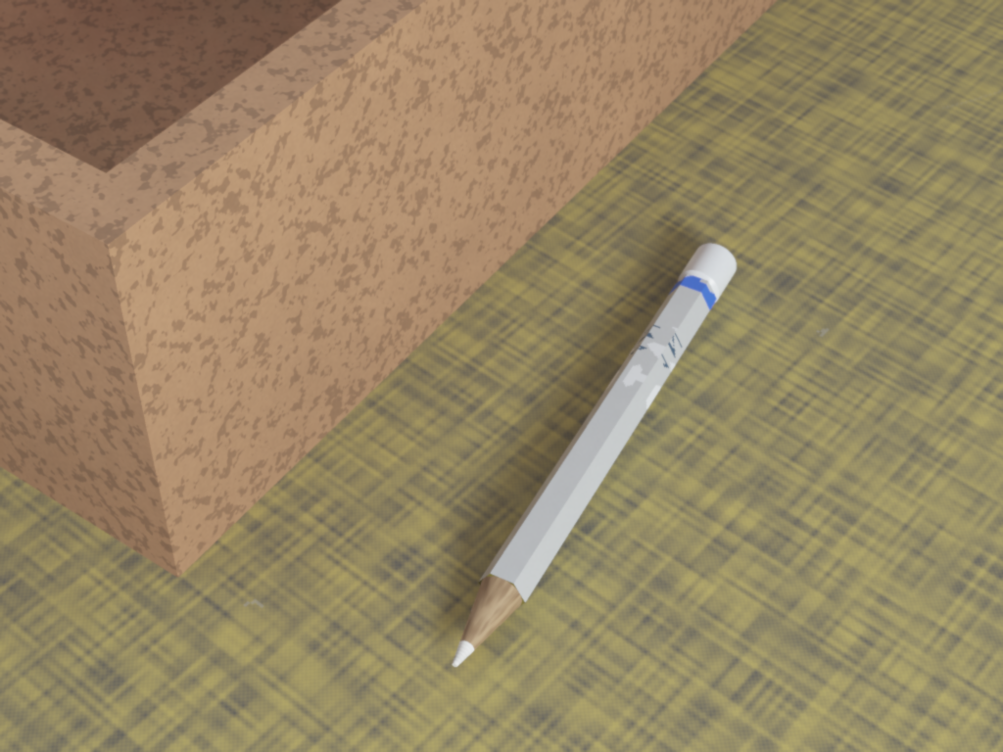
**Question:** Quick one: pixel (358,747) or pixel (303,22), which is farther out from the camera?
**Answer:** pixel (303,22)

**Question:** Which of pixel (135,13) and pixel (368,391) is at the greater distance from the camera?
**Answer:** pixel (135,13)

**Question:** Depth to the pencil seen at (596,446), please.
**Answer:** 291 mm

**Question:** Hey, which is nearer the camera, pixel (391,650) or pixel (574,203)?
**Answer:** pixel (391,650)

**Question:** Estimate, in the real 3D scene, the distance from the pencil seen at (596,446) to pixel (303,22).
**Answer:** 150 mm

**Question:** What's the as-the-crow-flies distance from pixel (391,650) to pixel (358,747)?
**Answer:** 19 mm

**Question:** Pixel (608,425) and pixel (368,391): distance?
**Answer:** 47 mm

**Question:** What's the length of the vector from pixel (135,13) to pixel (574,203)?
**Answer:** 119 mm

